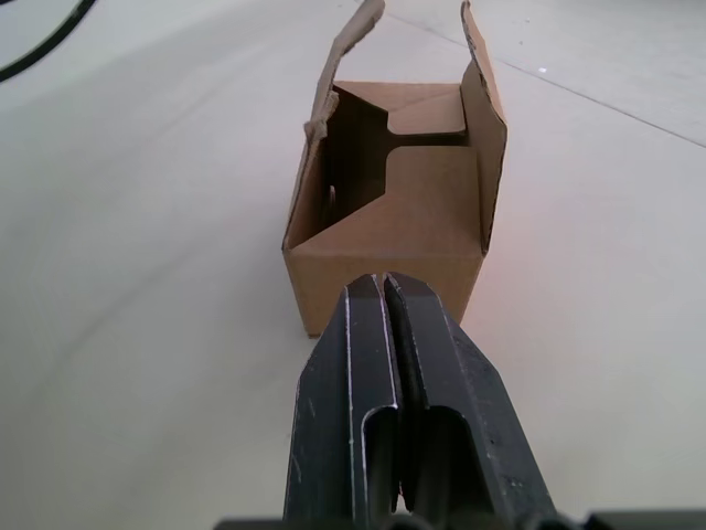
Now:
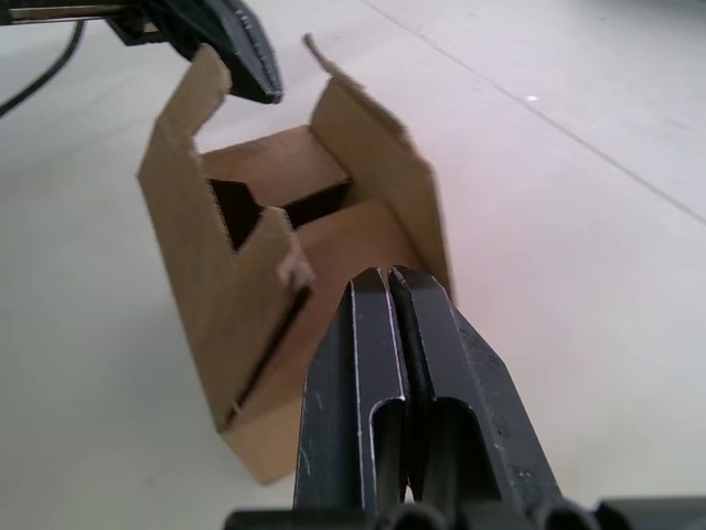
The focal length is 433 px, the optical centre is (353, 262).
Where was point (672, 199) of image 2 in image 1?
[694, 136]
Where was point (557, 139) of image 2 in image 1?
[577, 100]
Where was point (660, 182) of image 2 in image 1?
[679, 124]
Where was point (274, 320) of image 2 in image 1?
moved
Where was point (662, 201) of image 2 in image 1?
[685, 140]
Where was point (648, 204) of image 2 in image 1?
[672, 145]
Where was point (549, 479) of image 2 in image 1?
on the gripper
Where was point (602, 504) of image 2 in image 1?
on the gripper
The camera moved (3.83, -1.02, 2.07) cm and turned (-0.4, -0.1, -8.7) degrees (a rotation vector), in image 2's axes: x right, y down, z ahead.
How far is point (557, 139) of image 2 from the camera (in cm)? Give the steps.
Same point in image 1: (577, 100)
Lens distortion: small
Corrected for the turn = (577, 100) rotated by (0.4, 0.1, 8.7) degrees = (601, 132)
Shift in x = 601 - 557 = 44 px
Pixels from centre = 601 - 353 = 248 px
Depth = (focal length * move right - pixels from centre * move ahead) / shift = (433 * 3.83 - 248 * 2.07) / 44 = (1658.39 - 513.36) / 44 = 1145.03 / 44 = 26.0 cm
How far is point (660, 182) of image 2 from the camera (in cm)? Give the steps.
Same point in image 1: (679, 124)
Lens distortion: too large to triangulate
Depth ~ 23.2 cm
